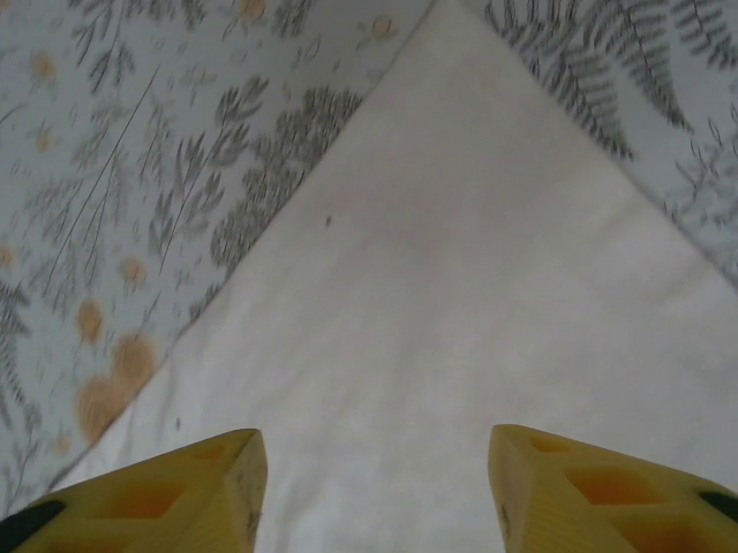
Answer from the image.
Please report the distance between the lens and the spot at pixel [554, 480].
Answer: Around 6.7 cm
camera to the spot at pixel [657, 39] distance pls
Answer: Around 15.0 cm
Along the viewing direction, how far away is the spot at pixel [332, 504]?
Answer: Around 20.5 cm
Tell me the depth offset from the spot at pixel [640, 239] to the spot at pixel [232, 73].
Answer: Around 5.4 cm
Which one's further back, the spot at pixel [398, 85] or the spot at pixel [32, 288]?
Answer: The spot at pixel [32, 288]
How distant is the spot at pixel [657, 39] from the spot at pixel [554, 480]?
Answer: Around 15.4 cm
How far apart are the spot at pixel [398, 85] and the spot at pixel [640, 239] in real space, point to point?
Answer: Around 10.8 cm
